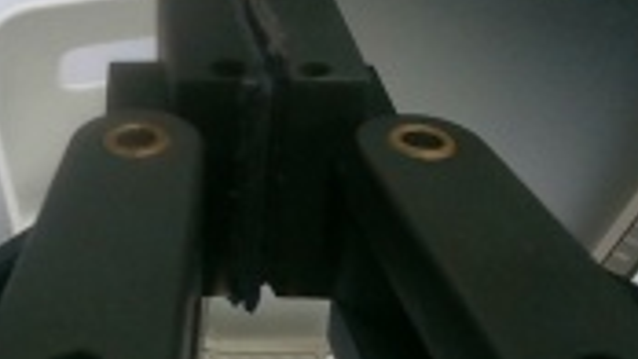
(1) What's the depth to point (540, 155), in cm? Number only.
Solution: 17.2
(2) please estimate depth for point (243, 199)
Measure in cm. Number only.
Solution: 9.0
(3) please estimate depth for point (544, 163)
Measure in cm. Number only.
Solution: 17.4
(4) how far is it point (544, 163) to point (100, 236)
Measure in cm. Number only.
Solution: 12.6
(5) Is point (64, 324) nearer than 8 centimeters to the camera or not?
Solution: yes
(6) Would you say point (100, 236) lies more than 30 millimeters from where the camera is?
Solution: yes
